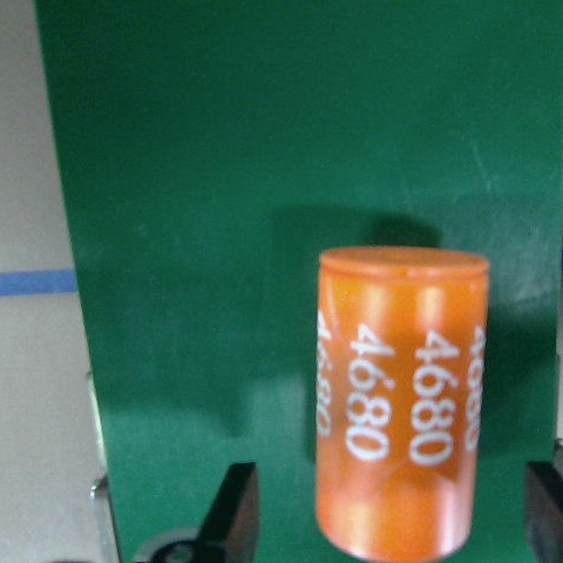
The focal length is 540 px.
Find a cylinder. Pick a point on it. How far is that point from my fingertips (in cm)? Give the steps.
Where the fingertips would meet: at (394, 478), depth ~ 16.0 cm
Cylinder: at (402, 310), depth ~ 13.1 cm
Forward = object depth - fingertip depth = 13.1 - 16.0 = -2.9 cm
Right of the fingertips ~ 0.0 cm
Down from the fingertips ~ -5.1 cm
Distance = sqrt(forward**2 + right**2 + down**2) = sqrt((-2.9)**2 + 0.0**2 + (-5.1)**2) = 5.9 cm
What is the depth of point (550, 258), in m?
0.17
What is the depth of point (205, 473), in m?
0.18
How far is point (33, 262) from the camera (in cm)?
22.8
